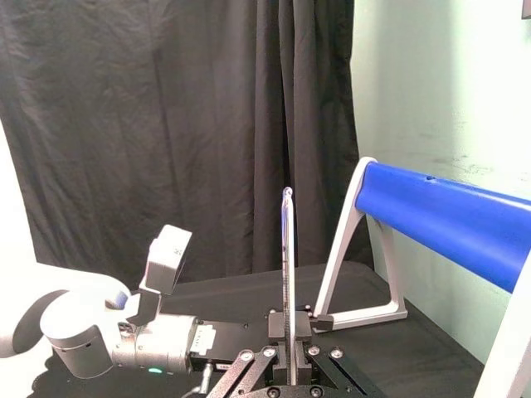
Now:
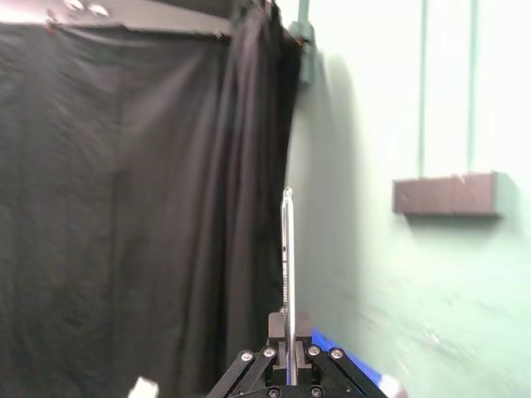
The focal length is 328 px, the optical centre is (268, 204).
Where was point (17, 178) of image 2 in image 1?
[61, 75]
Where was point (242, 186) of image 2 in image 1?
[296, 32]
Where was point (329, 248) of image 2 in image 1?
[414, 104]
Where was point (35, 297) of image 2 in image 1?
[108, 193]
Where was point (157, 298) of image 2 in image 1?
[220, 185]
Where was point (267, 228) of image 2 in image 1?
[333, 87]
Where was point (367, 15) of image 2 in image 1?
out of view
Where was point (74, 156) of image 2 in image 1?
[107, 39]
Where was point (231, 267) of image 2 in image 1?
[293, 136]
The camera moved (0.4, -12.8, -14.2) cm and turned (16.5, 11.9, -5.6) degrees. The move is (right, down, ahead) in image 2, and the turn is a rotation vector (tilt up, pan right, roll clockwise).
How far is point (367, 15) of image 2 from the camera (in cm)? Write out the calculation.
In image 1: out of view, so can't triangulate
Depth ≈ 105.2 cm
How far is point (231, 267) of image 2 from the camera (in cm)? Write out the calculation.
In image 1: (293, 136)
Lens distortion: small
Without the rotation = (293, 136) rotated by (-16.5, -11.9, 5.6) degrees = (226, 231)
Shift in y = 231 - 267 = -36 px
Pixels from centre = 231 - 204 = 27 px
Depth = (focal length × move down - pixels from centre × move ahead) / shift = (328 × (-12.8) - 27 × (-14.2)) / (-36) = (-4198.4 - (-383.4)) / (-36) = -3815 / (-36) = 106.0 cm
